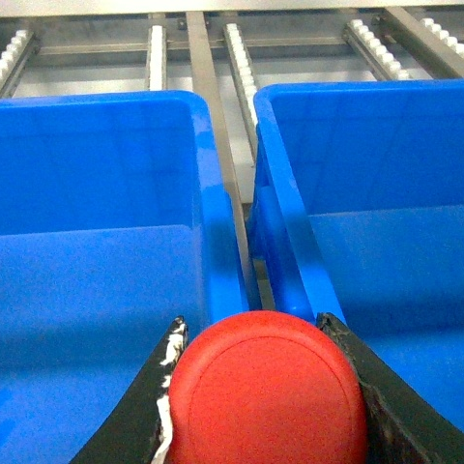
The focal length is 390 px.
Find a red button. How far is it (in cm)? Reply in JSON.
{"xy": [264, 394], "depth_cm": 6.6}
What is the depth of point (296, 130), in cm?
35.7
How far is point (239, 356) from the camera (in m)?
0.069
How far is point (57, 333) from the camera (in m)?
0.360
